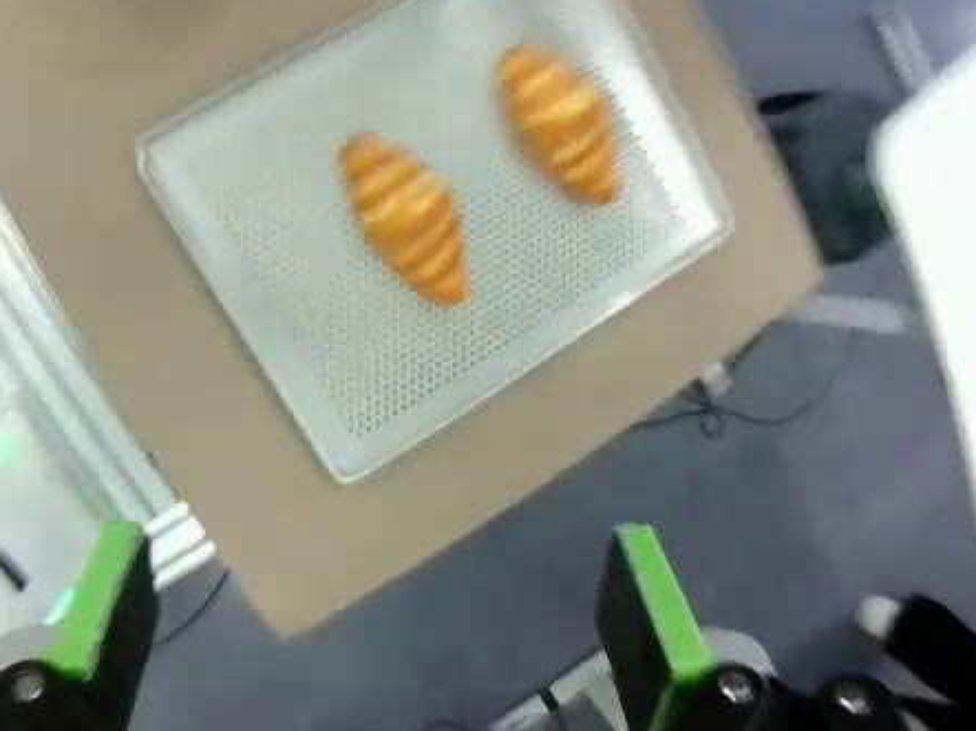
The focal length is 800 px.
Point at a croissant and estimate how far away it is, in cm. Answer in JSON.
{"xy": [405, 204], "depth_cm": 56.8}
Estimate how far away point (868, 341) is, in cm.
174.2
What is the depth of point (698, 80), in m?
0.657
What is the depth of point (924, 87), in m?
1.690
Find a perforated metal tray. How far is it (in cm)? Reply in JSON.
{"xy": [369, 367], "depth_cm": 61.7}
